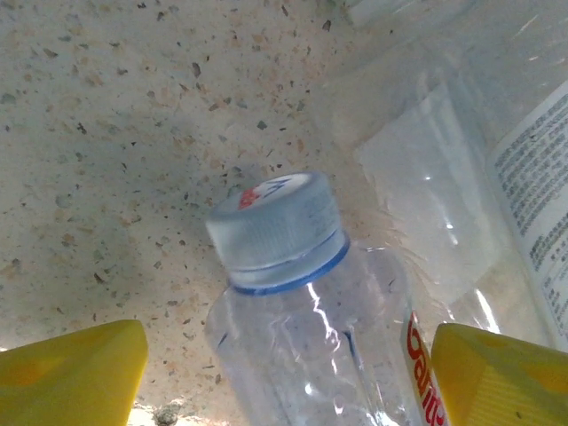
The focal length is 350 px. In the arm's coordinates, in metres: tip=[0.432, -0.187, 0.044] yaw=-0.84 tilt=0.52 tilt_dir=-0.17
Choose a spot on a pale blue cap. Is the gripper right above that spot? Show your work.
Pale blue cap: at (284, 266)
Spot straight below the gripper: (253, 298)
Offset right in the image ≈ -0.006 m (measured in the arm's xy plane; from this camera angle, the point appears right of the landing spot)
Offset up in the image ≈ 0.024 m
Image right, in the arm's axes = (cos(yaw), sin(yaw)) = (cos(-0.84), sin(-0.84)) = (0.667, -0.745)
Image up, in the arm's axes = (-sin(yaw), cos(yaw)) = (0.745, 0.667)
Move = offset right × image right + offset up × image up = -0.006 × (0.667, -0.745) + 0.024 × (0.745, 0.667) = (0.014, 0.020) m
Target = tip + move = (0.432, -0.187) + (0.014, 0.020) = (0.446, -0.167) m
Length of the move = √(0.014² + 0.020²) = 0.024 m
Lined up (within 0.02 m)? 0.024 ≥ 0.02, so no
